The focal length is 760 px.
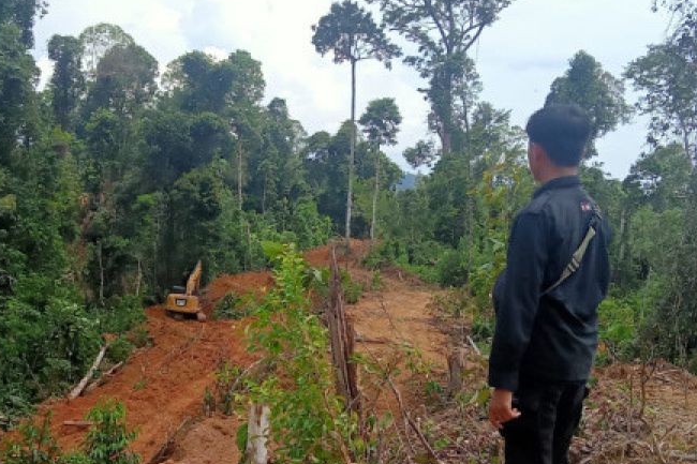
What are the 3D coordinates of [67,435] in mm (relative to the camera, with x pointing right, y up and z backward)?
(-4532, -3287, -11728)

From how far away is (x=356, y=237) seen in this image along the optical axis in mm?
37560

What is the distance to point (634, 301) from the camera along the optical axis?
1376 cm

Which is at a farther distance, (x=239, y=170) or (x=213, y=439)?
(x=239, y=170)

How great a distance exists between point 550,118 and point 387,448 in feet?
9.25

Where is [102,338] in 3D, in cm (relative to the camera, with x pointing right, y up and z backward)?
(-537, -231, -1608)

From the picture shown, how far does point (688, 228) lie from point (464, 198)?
15.9 m

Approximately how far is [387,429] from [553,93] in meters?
25.2

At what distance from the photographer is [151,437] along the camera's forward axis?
38.2 feet

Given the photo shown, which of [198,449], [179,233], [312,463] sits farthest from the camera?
[179,233]

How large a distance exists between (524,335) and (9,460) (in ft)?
25.6

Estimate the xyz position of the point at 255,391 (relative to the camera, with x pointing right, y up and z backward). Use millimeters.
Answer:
(-495, -853, -4007)

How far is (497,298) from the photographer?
2.67 metres

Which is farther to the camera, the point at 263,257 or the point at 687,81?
the point at 263,257

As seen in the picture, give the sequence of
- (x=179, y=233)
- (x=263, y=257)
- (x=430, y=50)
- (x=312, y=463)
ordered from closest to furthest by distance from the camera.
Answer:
1. (x=312, y=463)
2. (x=179, y=233)
3. (x=263, y=257)
4. (x=430, y=50)

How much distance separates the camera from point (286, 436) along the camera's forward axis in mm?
3920

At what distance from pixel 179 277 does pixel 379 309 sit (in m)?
6.88

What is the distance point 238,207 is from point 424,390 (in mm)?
19636

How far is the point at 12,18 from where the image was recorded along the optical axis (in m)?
19.0

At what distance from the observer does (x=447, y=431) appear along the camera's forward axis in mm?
6028

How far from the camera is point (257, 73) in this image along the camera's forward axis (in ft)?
99.3

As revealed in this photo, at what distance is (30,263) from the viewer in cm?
1624

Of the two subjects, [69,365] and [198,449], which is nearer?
[198,449]
